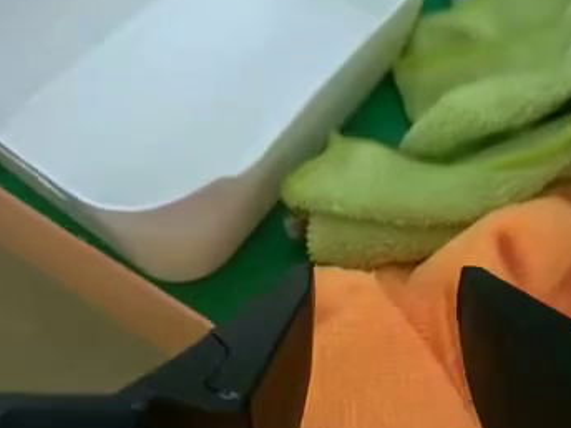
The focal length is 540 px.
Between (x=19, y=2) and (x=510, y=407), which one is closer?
(x=510, y=407)

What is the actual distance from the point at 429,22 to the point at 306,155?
103mm

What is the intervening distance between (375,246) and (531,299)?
0.314 ft

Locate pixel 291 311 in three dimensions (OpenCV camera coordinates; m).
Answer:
(0.001, 0.015, 0.084)

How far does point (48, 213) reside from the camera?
228 millimetres

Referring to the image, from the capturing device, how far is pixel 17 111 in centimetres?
24.0

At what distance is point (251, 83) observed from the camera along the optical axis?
0.272 meters

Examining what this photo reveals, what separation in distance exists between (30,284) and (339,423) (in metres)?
0.139

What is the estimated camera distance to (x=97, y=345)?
208 millimetres

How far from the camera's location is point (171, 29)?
0.285 metres

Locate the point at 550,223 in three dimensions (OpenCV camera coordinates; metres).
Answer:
(0.072, 0.002, 0.141)

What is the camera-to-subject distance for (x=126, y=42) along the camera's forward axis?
0.272 metres

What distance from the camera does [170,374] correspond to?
0.216 ft

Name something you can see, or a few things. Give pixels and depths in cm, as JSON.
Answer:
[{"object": "white tub", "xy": [168, 62], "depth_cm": 27.7}]

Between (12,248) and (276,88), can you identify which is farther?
(276,88)

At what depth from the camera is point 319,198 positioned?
182 mm

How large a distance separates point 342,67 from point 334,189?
0.049 m

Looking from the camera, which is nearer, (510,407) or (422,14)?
(510,407)
